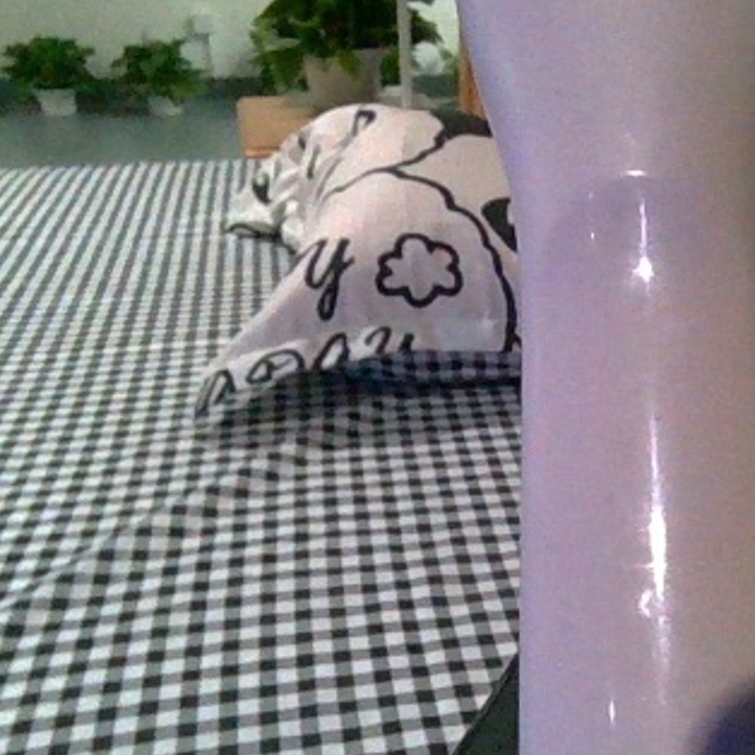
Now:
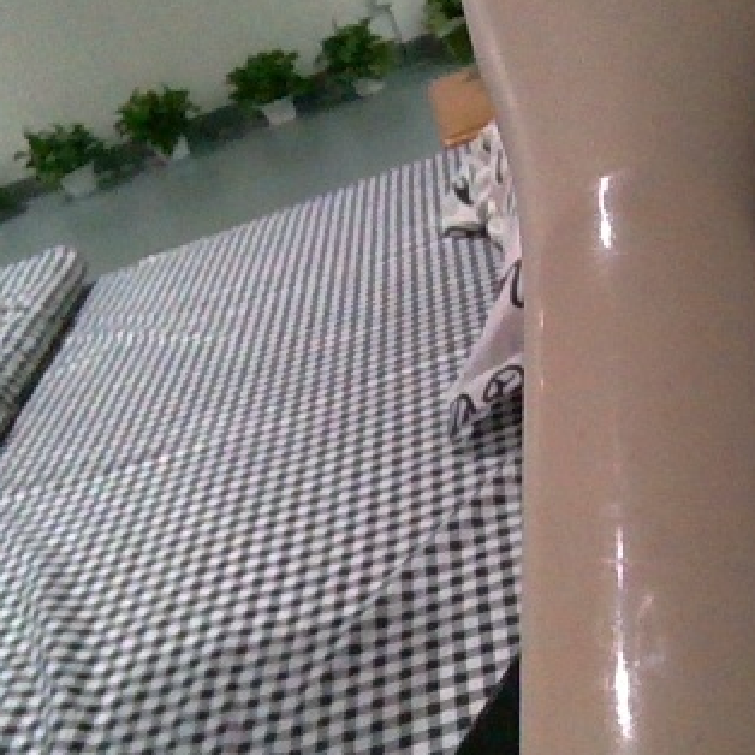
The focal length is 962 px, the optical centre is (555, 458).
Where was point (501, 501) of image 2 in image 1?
[243, 494]
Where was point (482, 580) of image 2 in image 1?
[202, 575]
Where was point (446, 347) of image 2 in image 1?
[207, 333]
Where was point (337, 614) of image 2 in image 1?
[0, 586]
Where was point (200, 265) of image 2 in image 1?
out of view
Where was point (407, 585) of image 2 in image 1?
[104, 567]
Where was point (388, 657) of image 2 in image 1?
[59, 646]
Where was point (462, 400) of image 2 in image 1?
[221, 376]
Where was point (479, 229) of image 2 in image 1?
[270, 231]
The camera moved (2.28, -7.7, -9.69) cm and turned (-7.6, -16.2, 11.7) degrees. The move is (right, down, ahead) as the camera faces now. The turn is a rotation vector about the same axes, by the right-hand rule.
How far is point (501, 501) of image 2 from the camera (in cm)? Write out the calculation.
Same point in image 1: (243, 494)
Lens distortion: small
With the camera's turn undone = (243, 494) rotated by (7.6, 16.2, -11.7) degrees = (524, 400)
Disparity in y = 400 - 501 = -101 px
Pixels from centre = 400 - 458 = -58 px
Depth = (focal length · move down - pixels from centre · move ahead) / disparity = (962 · (-7.7) - (-58) · (-9.69)) / (-101) = (-7407.4 - 562.02) / (-101) = -7969.42 / (-101) = 78.9 cm
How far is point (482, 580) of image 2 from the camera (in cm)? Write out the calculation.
Same point in image 1: (202, 575)
Lens distortion: small
With the camera's turn undone = (202, 575) rotated by (7.6, 16.2, -11.7) degrees = (505, 482)
Disparity in y = 482 - 580 = -98 px
Pixels from centre = 482 - 458 = 24 px
Depth = (focal length · move down - pixels from centre · move ahead) / disparity = (962 · (-7.7) - 24 · (-9.69)) / (-98) = (-7407.4 - (-232.56)) / (-98) = -7174.84 / (-98) = 73.2 cm
